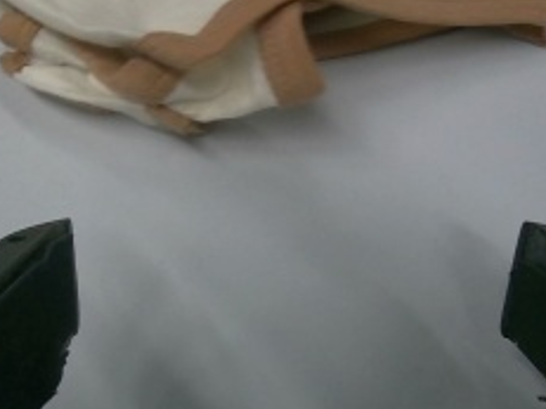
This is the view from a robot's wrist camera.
**Question:** Can u tell how long the tan strip at pixel 284,53 is
Roughly is fine.
**Answer:** 2cm

**Question:** What gripper opening do I need for the tan strip at pixel 284,53? Roughly is fine.
**Answer:** 1cm

**Question:** Measure the straight-line distance from the tan strip at pixel 284,53 to the garment at pixel 171,29. Roughly is fine.
**Answer:** 3cm

